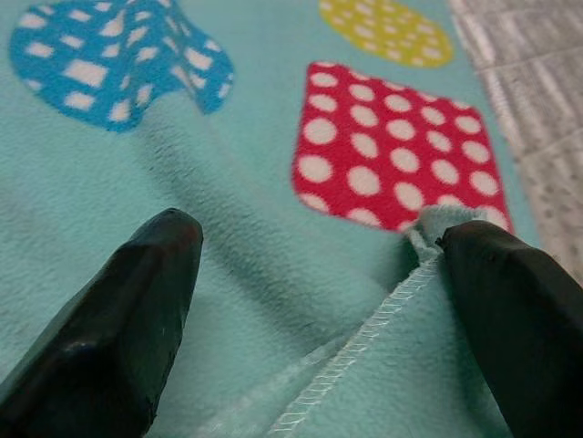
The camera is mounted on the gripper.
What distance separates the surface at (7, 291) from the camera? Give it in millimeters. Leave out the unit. 112
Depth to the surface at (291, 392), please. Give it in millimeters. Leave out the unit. 104
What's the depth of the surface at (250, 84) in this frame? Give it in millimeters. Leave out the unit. 226
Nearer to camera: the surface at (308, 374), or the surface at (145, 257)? surface at (145, 257)
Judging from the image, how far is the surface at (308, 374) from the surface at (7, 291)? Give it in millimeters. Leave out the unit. 94
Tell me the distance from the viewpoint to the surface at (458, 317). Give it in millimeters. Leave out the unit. 93
